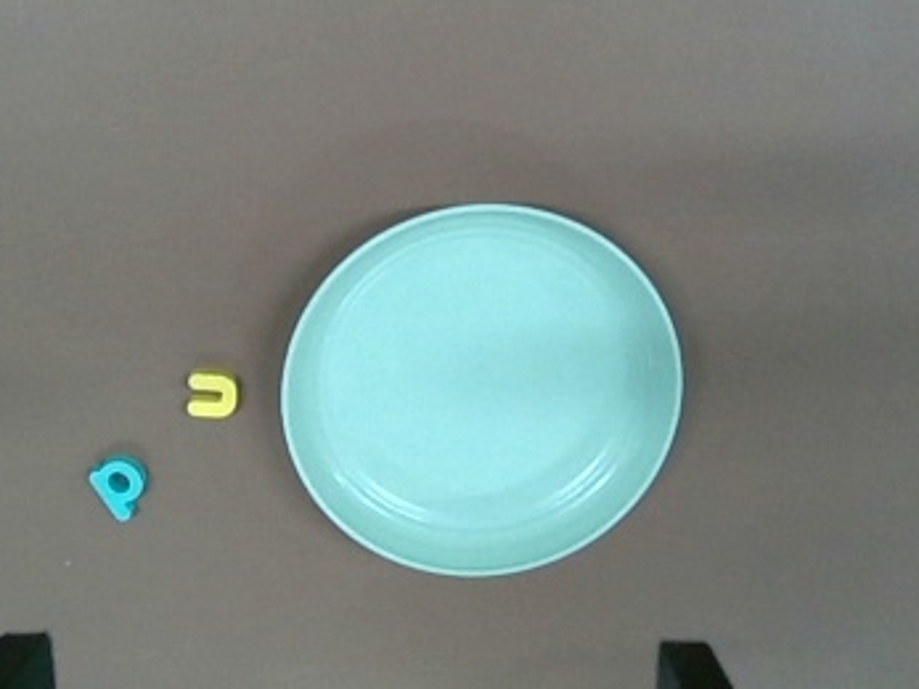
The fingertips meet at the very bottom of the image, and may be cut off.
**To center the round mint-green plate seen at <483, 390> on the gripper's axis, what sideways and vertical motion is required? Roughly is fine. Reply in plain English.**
To line the gripper up with the round mint-green plate seen at <483, 390> in its own frame, it should move 4 cm right and 3 cm down.

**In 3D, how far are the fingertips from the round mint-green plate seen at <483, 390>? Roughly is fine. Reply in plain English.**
The round mint-green plate seen at <483, 390> is located 37 cm from the end effector's fingertips.

